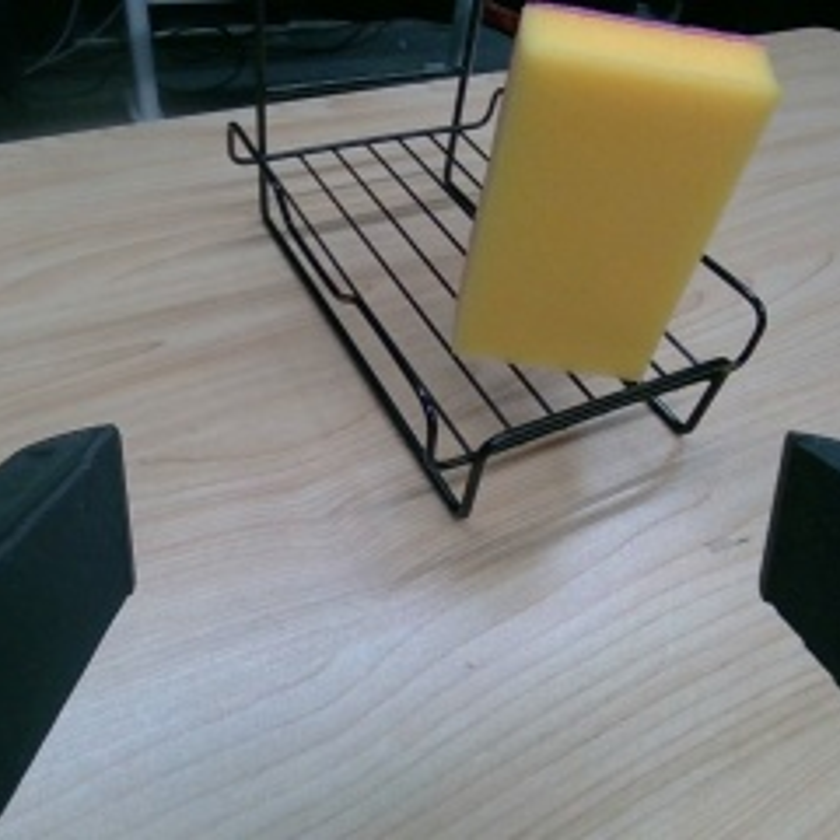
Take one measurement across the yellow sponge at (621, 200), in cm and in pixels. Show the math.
True size ≈ 6.8 cm
Opposite edges: (490, 171), (715, 221)
Size in pixels = sqrt((715 - 490)^2 + (221 - 171)^2) = 230 px
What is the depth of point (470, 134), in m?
0.449
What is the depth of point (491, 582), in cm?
25.6
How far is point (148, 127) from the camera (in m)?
0.424
